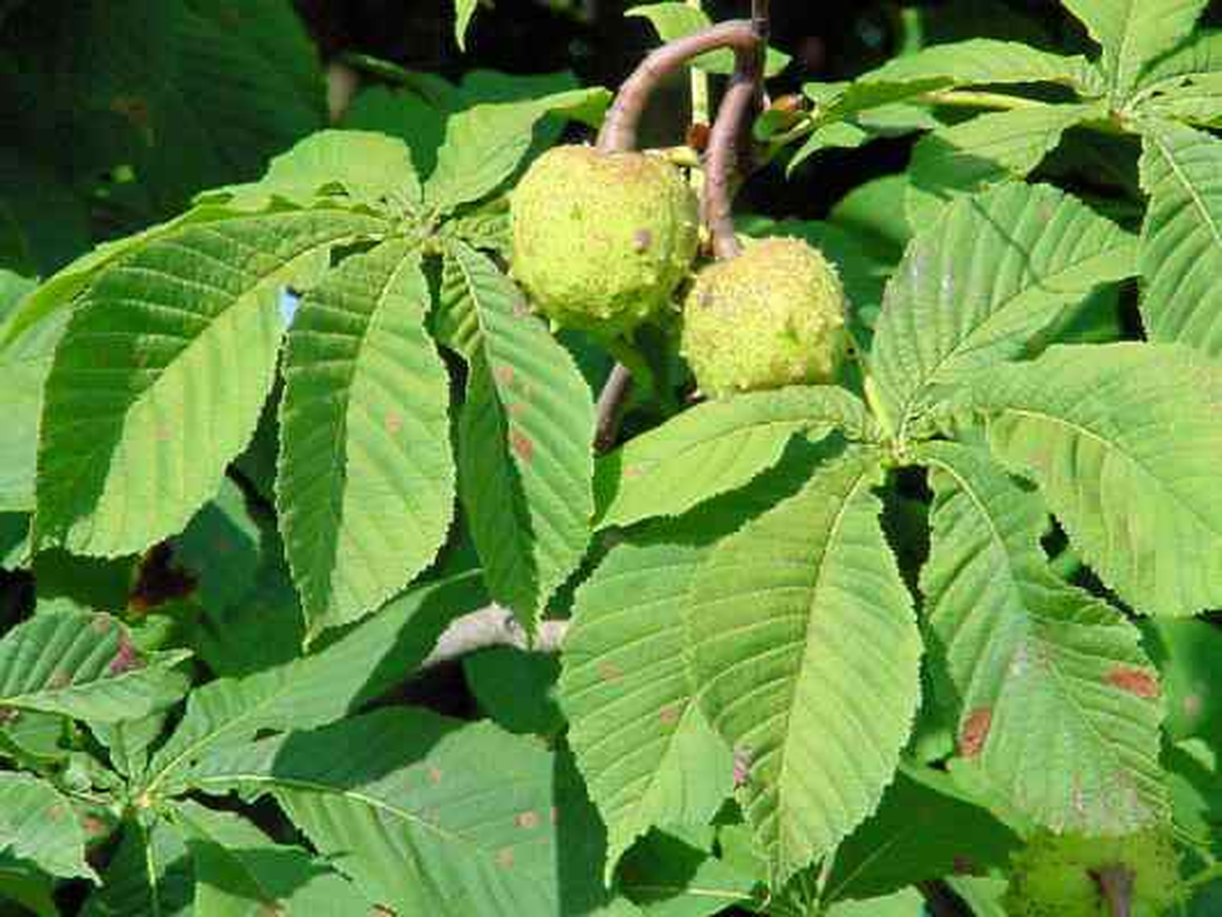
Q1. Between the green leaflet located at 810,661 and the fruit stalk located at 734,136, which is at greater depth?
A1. fruit stalk

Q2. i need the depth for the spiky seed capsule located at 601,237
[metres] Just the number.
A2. 0.794

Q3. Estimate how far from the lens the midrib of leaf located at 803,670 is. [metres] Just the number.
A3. 0.737

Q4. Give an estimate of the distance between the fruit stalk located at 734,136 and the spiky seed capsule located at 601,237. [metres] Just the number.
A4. 0.079

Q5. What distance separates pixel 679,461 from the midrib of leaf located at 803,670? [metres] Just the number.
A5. 0.083

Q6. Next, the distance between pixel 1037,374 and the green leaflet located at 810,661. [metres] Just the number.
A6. 0.116

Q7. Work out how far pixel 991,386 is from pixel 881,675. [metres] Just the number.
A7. 0.107

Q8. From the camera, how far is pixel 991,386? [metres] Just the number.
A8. 0.800

